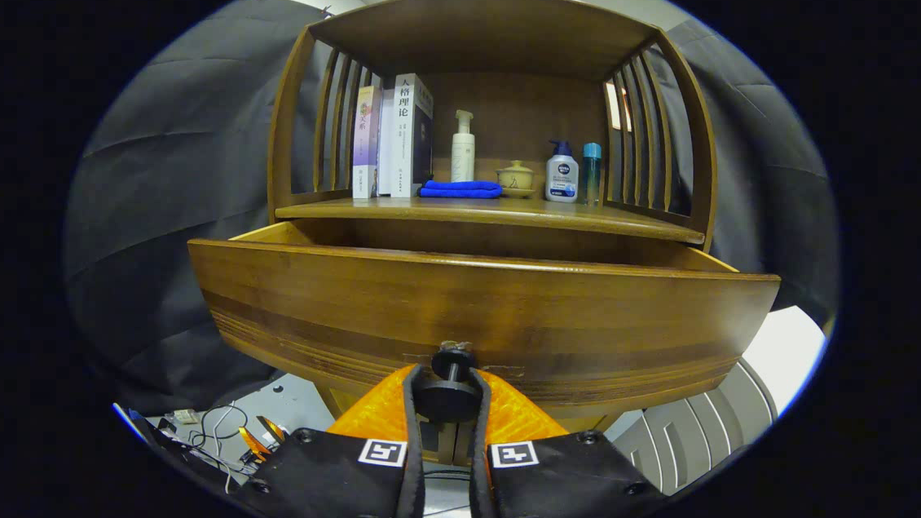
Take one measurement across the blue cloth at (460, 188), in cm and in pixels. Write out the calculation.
Physical size ≈ 13.3 cm
Edges: (421, 188), (501, 190)
Size in the image = √((501 - 421)² + (190 - 188)²) = 80 px
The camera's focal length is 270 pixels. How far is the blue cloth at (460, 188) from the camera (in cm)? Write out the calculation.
Distance = focal length · physical size / size in the image = 270 · 13.3 / 80 = 44.9 cm
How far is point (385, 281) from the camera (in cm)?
13.4
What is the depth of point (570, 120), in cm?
47.2
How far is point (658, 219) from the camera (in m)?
0.299
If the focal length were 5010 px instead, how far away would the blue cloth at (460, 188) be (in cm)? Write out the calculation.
Distance = focal length · physical size / size in the image = 5010 · 13.3 / 80 = 832.9 cm
